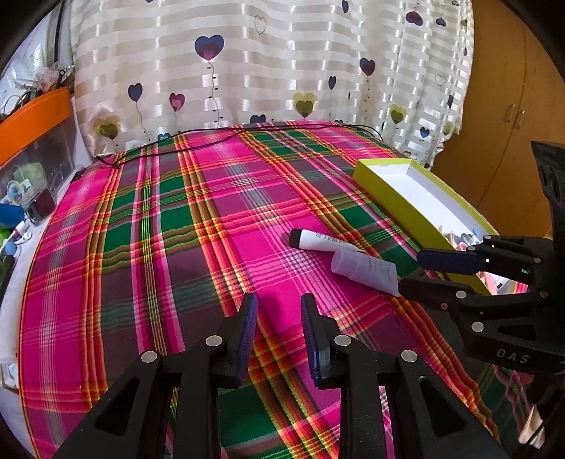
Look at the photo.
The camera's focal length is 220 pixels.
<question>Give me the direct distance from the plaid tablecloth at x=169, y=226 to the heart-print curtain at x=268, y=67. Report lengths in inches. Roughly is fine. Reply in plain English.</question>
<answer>A straight line from the plaid tablecloth at x=169, y=226 to the heart-print curtain at x=268, y=67 would be 18 inches long.</answer>
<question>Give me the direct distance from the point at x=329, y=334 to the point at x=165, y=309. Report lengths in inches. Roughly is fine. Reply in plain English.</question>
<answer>The vector from the point at x=329, y=334 to the point at x=165, y=309 has a length of 5 inches.</answer>
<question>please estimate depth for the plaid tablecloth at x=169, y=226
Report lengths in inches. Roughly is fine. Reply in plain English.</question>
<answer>The range from the camera to the plaid tablecloth at x=169, y=226 is 8 inches.</answer>
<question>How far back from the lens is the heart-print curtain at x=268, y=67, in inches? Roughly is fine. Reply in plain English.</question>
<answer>The heart-print curtain at x=268, y=67 is at a depth of 16 inches.</answer>
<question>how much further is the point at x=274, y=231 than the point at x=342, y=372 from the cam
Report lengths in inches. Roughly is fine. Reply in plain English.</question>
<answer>Compared with the point at x=342, y=372, the point at x=274, y=231 is farther from the lens by 6 inches.</answer>
